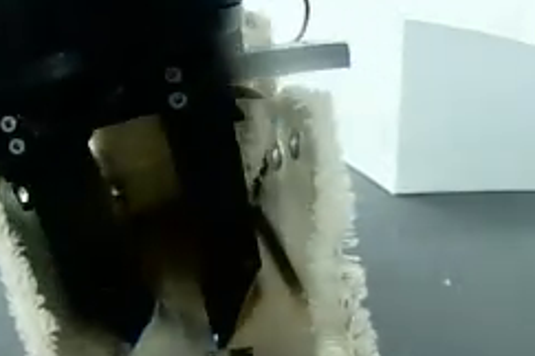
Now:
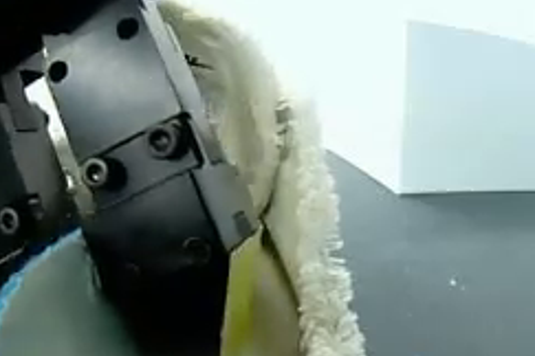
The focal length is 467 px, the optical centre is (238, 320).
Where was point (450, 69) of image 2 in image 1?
[446, 68]
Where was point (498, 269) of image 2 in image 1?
[494, 268]
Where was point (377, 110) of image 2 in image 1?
[373, 110]
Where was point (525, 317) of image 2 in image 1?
[521, 317]
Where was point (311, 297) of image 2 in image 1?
moved
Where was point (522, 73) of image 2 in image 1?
[519, 73]
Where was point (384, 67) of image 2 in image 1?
[380, 66]
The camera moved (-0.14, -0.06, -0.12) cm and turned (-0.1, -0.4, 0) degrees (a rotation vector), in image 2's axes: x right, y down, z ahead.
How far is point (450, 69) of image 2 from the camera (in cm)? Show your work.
Match in image 1: (446, 68)
Lens distortion: too large to triangulate
Estimated depth ≈ 29.3 cm
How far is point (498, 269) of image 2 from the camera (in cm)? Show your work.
Match in image 1: (494, 268)
Lens distortion: too large to triangulate
Estimated depth ≈ 24.6 cm
